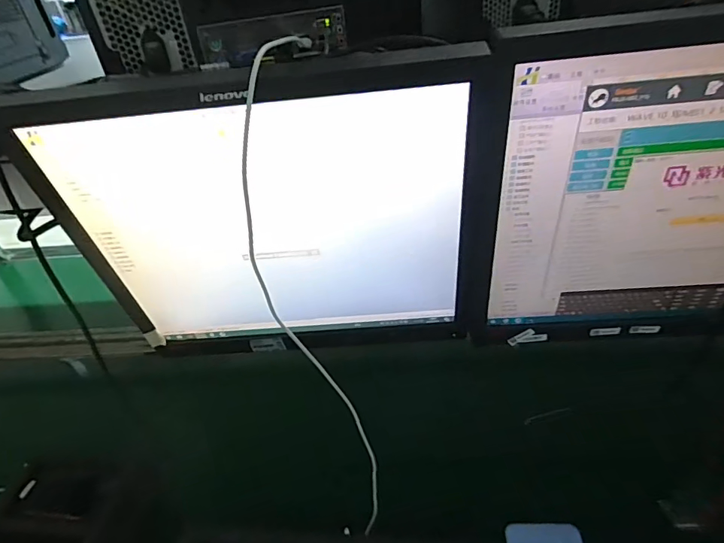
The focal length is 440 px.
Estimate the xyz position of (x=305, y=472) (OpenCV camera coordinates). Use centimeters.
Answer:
(-7.1, 25.1, 55.5)

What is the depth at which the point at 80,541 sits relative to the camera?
0.716 m

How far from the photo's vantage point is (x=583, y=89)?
12.57 inches

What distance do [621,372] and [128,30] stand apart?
0.783 m

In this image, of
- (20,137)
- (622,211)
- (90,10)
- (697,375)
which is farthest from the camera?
(697,375)

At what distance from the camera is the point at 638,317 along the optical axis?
463 millimetres

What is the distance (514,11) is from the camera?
424 millimetres

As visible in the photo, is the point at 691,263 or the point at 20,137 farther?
the point at 691,263

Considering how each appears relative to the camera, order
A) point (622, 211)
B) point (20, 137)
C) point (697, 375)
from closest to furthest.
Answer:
point (20, 137) < point (622, 211) < point (697, 375)

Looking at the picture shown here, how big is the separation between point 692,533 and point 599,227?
554 millimetres

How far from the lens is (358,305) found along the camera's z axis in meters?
0.499

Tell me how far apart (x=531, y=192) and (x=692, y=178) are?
0.423ft

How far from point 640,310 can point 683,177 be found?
0.152 metres

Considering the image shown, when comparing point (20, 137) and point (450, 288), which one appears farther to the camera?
point (450, 288)

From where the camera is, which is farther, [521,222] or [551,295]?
[551,295]

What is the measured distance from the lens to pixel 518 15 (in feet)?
1.387

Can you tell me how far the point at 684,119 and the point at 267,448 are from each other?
21.74 inches

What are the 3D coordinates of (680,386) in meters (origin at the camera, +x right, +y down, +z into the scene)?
(0.455, 0.164, 0.633)

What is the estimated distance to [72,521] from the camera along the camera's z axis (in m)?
0.733

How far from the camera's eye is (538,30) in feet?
0.950

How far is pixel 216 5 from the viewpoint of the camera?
1.515 feet

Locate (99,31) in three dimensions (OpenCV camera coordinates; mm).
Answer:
(-258, -236, 439)
